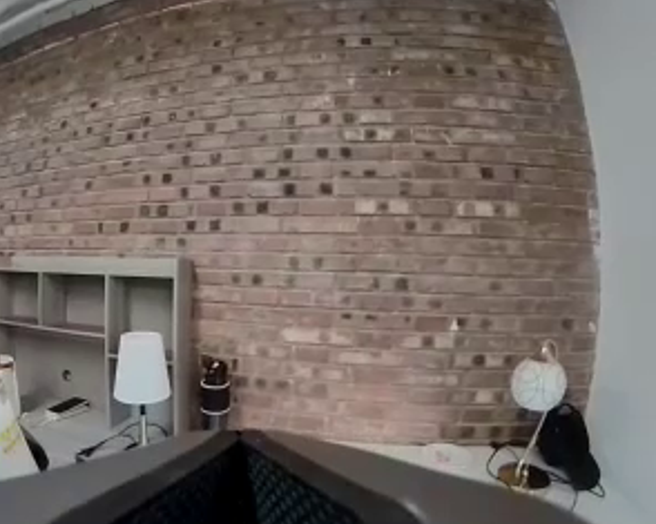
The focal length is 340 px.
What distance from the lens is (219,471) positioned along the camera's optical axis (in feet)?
0.294

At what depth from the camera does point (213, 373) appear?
0.942 meters

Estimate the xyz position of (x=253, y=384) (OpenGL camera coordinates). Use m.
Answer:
(-0.233, -0.403, -1.048)

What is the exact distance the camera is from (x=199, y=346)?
1.052 metres

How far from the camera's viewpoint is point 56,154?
1.077 metres

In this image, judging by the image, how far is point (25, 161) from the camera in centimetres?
108.1

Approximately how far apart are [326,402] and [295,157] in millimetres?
789

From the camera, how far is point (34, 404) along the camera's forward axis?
93.3 cm

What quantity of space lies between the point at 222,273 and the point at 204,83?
0.688 m

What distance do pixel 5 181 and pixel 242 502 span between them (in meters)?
1.790

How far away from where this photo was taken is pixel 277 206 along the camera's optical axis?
1059mm

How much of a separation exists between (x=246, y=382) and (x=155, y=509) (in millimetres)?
1067

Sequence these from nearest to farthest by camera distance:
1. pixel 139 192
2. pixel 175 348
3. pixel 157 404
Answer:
pixel 175 348 → pixel 157 404 → pixel 139 192

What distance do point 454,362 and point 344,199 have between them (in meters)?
0.605

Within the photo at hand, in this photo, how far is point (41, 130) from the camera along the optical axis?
42.58 inches

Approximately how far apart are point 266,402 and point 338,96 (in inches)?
40.43

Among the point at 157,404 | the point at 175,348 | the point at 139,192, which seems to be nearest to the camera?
the point at 175,348

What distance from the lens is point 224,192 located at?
1.063 meters

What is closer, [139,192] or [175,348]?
[175,348]

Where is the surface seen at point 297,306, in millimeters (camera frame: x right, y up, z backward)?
(-91, -139, -1051)

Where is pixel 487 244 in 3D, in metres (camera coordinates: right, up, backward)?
(0.495, 0.055, -1.051)

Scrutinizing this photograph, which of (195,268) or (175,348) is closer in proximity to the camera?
(175,348)

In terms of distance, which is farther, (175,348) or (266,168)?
(266,168)
